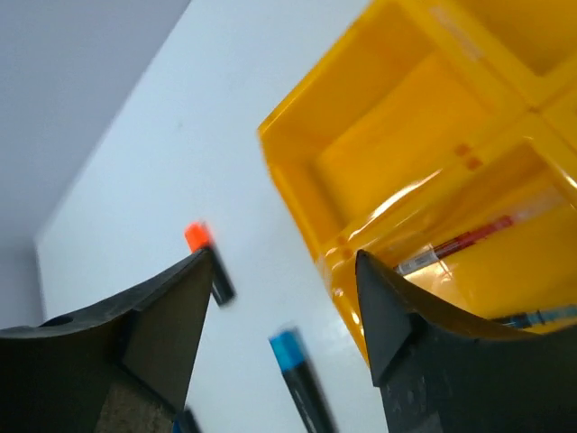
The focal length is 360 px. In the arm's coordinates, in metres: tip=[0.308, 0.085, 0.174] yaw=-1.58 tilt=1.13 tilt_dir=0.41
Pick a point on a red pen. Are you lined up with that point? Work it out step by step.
Red pen: pixel (460, 242)
Where the gripper would land, going straight down: (421, 255)
Error right in the picture ≈ 0.027 m
Error up in the picture ≈ 0.009 m
Picture right, in the arm's axes = (cos(yaw), sin(yaw)) = (cos(-1.58), sin(-1.58)) = (-0.009, -1.000)
Picture up, in the arm's axes = (-sin(yaw), cos(yaw)) = (1.000, -0.009)
Move = error right × picture right + error up × picture up = 0.027 × (-0.009, -1.000) + 0.009 × (1.000, -0.009) = (0.009, -0.027) m
New position = tip + move = (0.308, 0.085) + (0.009, -0.027) = (0.317, 0.058) m
Length of the move = √(0.009² + (-0.027)²) = 0.028 m
Lined up (within 0.02 m)? 0.028 ≥ 0.02, so no
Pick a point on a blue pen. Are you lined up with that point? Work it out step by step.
Blue pen: pixel (541, 316)
Where the gripper would land, going straight down: (421, 255)
Error right in the picture ≈ 0.072 m
Error up in the picture ≈ -0.037 m
Picture right, in the arm's axes = (cos(yaw), sin(yaw)) = (cos(-1.58), sin(-1.58)) = (-0.009, -1.000)
Picture up, in the arm's axes = (-sin(yaw), cos(yaw)) = (1.000, -0.009)
Move = error right × picture right + error up × picture up = 0.072 × (-0.009, -1.000) + (-0.037) × (1.000, -0.009) = (-0.038, -0.072) m
New position = tip + move = (0.308, 0.085) + (-0.038, -0.072) = (0.270, 0.013) m
Length of the move = √((-0.038)² + (-0.072)²) = 0.081 m
Lined up (within 0.02 m)? 0.081 ≥ 0.02, so no
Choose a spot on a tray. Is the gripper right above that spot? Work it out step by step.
Tray: pixel (406, 153)
Where the gripper would land, going straight down: (421, 255)
Error right in the picture ≈ -0.011 m
Error up in the picture ≈ 0.079 m
Picture right, in the arm's axes = (cos(yaw), sin(yaw)) = (cos(-1.58), sin(-1.58)) = (-0.009, -1.000)
Picture up, in the arm's axes = (-sin(yaw), cos(yaw)) = (1.000, -0.009)
Move = error right × picture right + error up × picture up = -0.011 × (-0.009, -1.000) + 0.079 × (1.000, -0.009) = (0.079, 0.010) m
New position = tip + move = (0.308, 0.085) + (0.079, 0.010) = (0.387, 0.095) m
Length of the move = √(0.079² + 0.010²) = 0.080 m
Lined up (within 0.02 m)? 0.080 ≥ 0.02, so no
